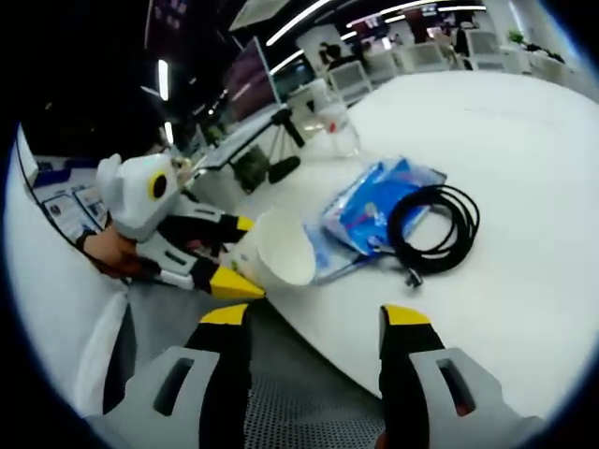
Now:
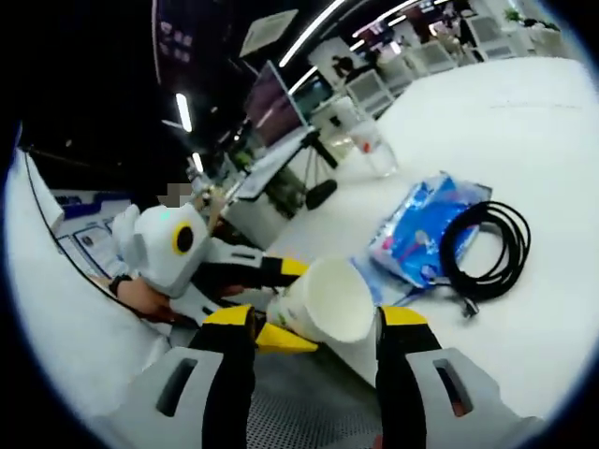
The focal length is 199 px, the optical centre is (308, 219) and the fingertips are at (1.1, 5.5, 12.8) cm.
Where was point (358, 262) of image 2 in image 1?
[310, 229]
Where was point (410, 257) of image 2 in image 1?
[358, 227]
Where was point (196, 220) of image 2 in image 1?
[170, 172]
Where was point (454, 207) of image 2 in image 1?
[407, 187]
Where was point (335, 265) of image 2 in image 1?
[282, 218]
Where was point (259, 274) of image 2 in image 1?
[217, 229]
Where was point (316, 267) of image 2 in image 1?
[264, 215]
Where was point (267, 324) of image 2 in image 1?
[220, 268]
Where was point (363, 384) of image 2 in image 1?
[306, 346]
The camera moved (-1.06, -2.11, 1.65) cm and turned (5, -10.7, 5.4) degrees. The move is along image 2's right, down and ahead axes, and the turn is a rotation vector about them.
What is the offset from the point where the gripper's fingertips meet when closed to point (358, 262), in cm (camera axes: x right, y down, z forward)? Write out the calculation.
Match in image 1: (310, 229)
Lens distortion: too large to triangulate
Estimated depth ≈ 25.6 cm
Right of the camera ≈ 6.8 cm
Down from the camera ≈ 5.7 cm
Offset = (right, down, depth) - fingertips = (6.8, 5.7, 25.6) - (1.1, 5.5, 12.8) = (5.7, 0.2, 12.8) cm
If I closed now, would that point be between the fingertips? no
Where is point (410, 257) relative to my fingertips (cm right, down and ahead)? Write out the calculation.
Match in image 1: (358, 227)
Lens distortion: too large to triangulate
Estimated depth ≈ 19.1 cm
Right of the camera ≈ 11.0 cm
Down from the camera ≈ 4.1 cm
Offset = (right, down, depth) - fingertips = (11.0, 4.1, 19.1) - (1.1, 5.5, 12.8) = (9.9, -1.4, 6.3) cm
If I closed now, would that point be between the fingertips? no
